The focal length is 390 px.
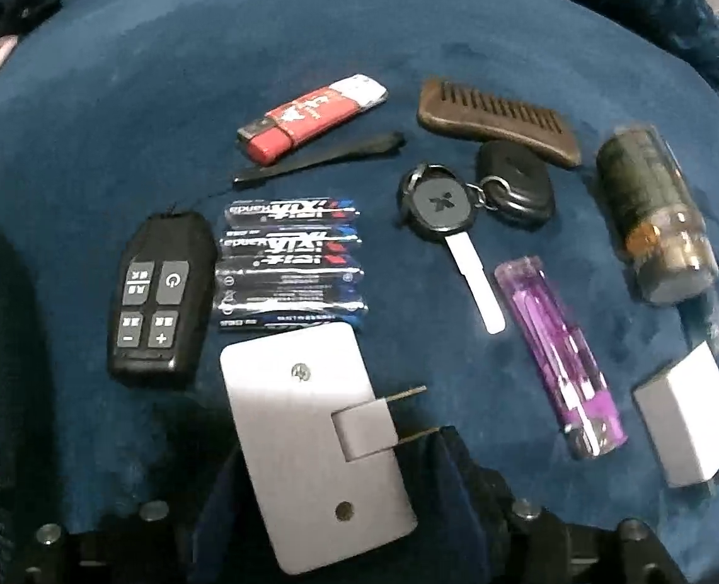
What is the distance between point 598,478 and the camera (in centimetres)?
9.5

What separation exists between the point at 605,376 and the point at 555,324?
0.027 m

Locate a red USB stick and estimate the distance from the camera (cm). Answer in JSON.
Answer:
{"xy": [313, 113], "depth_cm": 14.3}

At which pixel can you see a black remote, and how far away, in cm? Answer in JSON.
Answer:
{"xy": [159, 298], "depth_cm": 9.9}

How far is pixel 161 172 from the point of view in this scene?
0.126 meters

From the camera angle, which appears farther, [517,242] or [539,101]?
[539,101]

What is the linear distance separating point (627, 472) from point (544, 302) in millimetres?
66

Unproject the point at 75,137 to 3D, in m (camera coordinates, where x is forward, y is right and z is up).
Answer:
(0.132, -0.128, 0.076)

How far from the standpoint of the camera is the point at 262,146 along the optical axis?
131 millimetres

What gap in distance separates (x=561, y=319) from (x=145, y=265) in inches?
5.25

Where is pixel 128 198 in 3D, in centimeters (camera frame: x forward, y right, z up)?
(11.9, -8.2, 3.6)

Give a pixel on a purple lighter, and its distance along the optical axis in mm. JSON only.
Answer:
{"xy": [559, 355], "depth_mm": 112}

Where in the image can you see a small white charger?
[688,421]

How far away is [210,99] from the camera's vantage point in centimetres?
14.8

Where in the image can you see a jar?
[656, 213]

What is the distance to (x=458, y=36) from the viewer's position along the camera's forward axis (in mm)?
205

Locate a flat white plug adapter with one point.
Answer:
(313, 440)

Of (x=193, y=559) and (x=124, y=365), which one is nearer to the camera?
(x=193, y=559)

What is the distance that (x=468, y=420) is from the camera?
0.332 feet

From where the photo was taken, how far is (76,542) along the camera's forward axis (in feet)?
0.178

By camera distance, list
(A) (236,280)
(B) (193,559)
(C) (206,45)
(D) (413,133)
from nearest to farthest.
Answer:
(B) (193,559) → (A) (236,280) → (D) (413,133) → (C) (206,45)

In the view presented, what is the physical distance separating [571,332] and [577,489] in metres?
0.052

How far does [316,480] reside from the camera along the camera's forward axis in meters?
0.083
